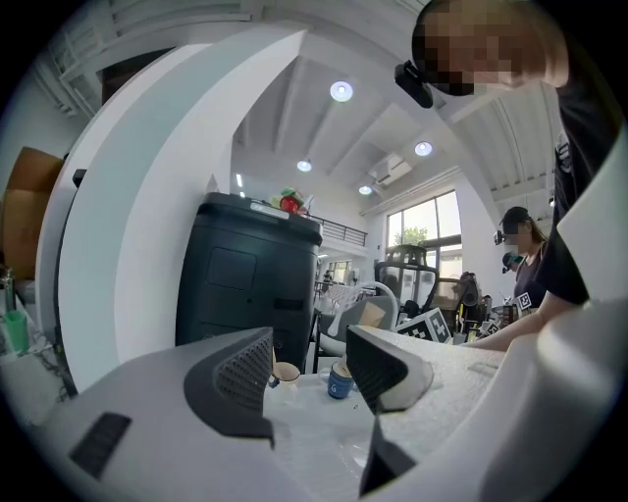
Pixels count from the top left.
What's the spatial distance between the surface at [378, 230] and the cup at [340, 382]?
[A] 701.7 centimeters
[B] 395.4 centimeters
A
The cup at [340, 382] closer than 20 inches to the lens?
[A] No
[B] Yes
B
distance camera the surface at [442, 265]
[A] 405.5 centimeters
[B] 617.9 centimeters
A
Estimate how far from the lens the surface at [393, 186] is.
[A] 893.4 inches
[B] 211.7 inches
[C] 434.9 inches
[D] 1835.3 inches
B
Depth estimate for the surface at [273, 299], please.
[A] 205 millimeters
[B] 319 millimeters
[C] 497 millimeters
C
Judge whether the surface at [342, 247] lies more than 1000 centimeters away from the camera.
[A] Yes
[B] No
B
